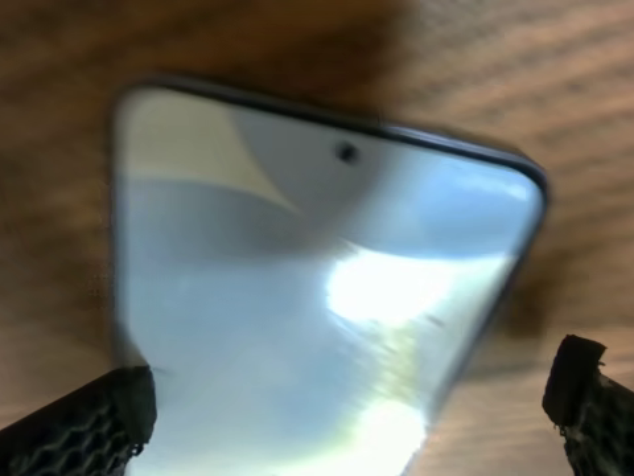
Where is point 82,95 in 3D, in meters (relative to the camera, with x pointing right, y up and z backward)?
(-0.039, 0.023, -0.072)

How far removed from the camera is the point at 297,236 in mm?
86

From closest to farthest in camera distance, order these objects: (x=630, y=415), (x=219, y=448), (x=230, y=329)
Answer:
(x=630, y=415) → (x=230, y=329) → (x=219, y=448)

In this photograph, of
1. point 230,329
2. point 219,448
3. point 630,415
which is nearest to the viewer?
point 630,415

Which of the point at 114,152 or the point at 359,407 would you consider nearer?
the point at 114,152

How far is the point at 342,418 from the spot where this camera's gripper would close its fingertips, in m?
0.026

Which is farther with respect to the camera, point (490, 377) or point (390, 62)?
point (490, 377)

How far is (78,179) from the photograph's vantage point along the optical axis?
80mm

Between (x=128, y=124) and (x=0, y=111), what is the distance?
2.1 cm

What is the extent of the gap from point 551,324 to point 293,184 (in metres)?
0.071

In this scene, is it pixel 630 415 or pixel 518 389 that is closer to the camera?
pixel 630 415

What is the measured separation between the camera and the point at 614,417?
0.239 feet

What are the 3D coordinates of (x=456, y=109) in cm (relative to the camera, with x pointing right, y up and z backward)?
(2.4, 2.3, -7.4)

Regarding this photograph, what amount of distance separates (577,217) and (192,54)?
0.259 ft

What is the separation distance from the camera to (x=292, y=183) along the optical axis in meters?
0.081

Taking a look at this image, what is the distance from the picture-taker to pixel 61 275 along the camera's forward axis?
3.58 inches

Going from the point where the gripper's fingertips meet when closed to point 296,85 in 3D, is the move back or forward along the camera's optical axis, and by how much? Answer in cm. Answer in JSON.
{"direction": "back", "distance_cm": 2.4}

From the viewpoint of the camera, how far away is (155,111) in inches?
2.90

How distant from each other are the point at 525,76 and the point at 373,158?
29 millimetres

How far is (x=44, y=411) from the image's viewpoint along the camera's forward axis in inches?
2.88

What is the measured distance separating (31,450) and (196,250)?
1.62 inches

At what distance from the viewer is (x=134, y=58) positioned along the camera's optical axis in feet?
0.227

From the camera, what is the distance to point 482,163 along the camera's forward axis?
0.079 meters

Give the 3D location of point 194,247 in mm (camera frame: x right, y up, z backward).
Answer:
(-24, -2, -88)

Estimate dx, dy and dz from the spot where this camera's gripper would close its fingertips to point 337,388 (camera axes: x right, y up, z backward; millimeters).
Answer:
(2, -4, -15)

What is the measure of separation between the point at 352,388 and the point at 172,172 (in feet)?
0.225

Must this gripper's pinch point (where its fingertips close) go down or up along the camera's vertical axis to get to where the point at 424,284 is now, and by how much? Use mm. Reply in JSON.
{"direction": "up", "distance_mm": 24}
